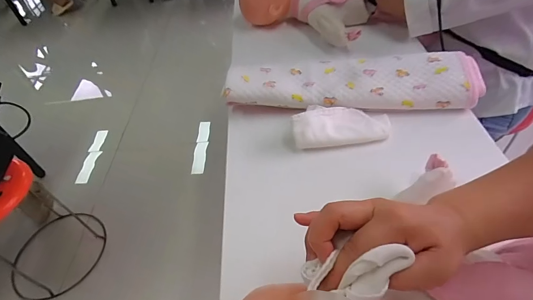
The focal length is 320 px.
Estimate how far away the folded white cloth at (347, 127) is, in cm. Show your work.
Endpoints: (292, 128), (389, 120)
Real span ~ 15.0 cm
Span in pixels = sqrt((389 - 292)**2 + (128 - 120)**2) = 97 px
Depth = focal length * real span / span in pixels = 320 * 15.0 / 97 = 49.5 cm
